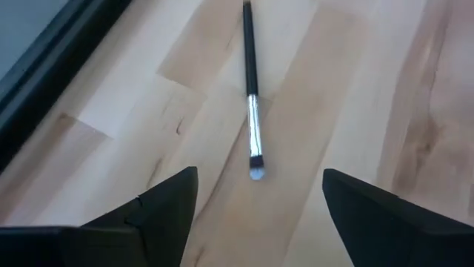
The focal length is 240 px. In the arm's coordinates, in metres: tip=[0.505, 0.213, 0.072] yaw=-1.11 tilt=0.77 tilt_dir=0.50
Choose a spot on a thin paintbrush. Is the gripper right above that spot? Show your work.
Thin paintbrush: pixel (257, 170)
Spot straight below the gripper: (258, 193)
Gap right in the image ≈ -0.001 m
Gap up in the image ≈ 0.014 m
Image right, in the arm's axes = (cos(yaw), sin(yaw)) = (cos(-1.11), sin(-1.11)) = (0.445, -0.896)
Image up, in the arm's axes = (-sin(yaw), cos(yaw)) = (0.896, 0.445)
Move = gap right × image right + gap up × image up = -0.001 × (0.445, -0.896) + 0.014 × (0.896, 0.445) = (0.012, 0.007) m
Goal = tip + move = (0.505, 0.213) + (0.012, 0.007) = (0.517, 0.220) m
Length of the move = √(0.012² + 0.007²) = 0.014 m
Lined up (within 0.02 m)? 0.014 < 0.02, so yes
